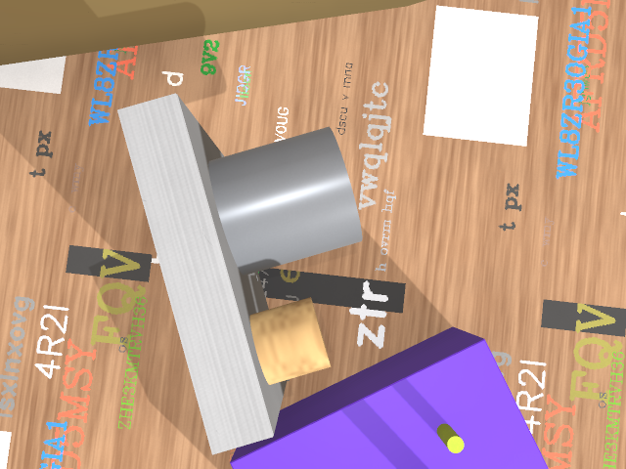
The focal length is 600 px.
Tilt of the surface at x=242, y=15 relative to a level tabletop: 90 degrees
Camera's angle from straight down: 4 degrees
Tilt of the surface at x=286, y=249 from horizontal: 55 degrees
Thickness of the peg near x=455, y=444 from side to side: 0.7 centimeters
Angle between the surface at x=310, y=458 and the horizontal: 0 degrees
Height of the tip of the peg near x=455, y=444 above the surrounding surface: 2.1 centimeters
